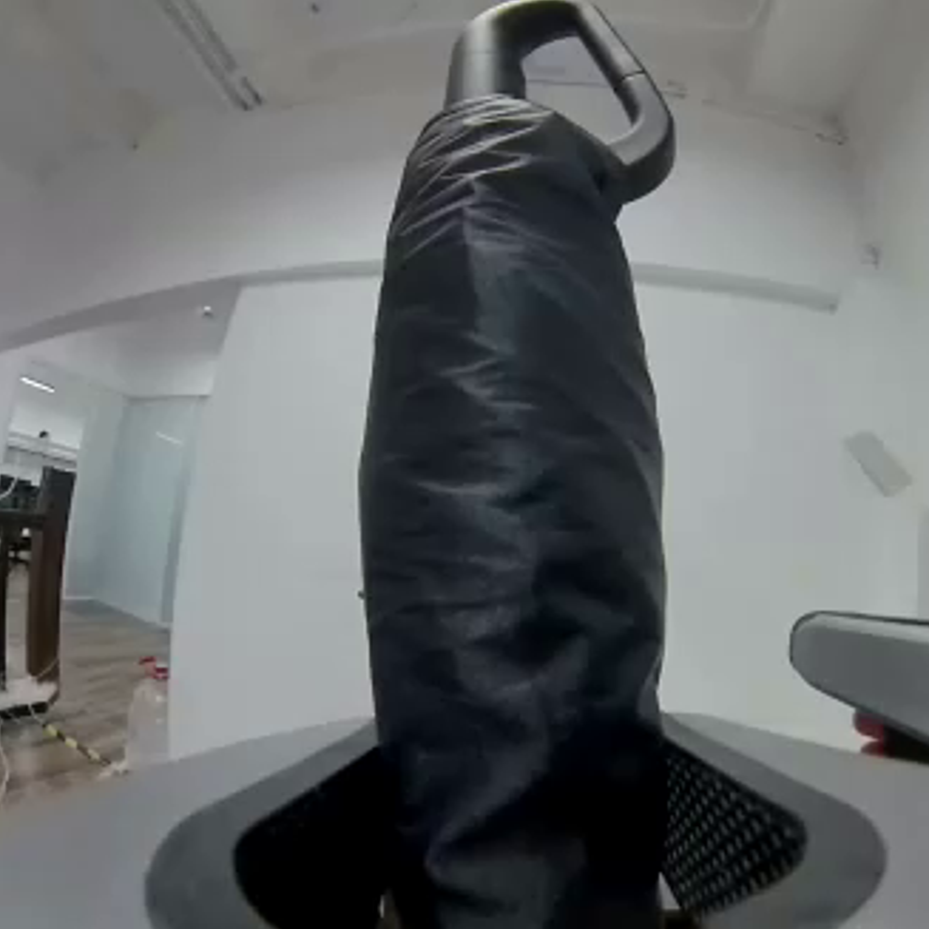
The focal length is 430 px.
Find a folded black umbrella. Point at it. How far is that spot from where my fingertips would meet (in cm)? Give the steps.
Where the fingertips would meet: at (550, 694), depth: about 11.0 cm
Folded black umbrella: at (504, 620), depth: about 7.4 cm
Ahead = object depth - fingertip depth = 7.4 - 11.0 = -3.6 cm
Right of the fingertips: about -1.1 cm
Down from the fingertips: about -3.1 cm
Straight-line distance = sqrt(ahead^2 + right^2 + down^2) = sqrt((-3.6)^2 + (-1.1)^2 + (-3.1)^2) = 4.9 cm
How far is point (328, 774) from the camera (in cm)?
6.5
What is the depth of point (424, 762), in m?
0.073
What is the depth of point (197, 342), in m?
3.033
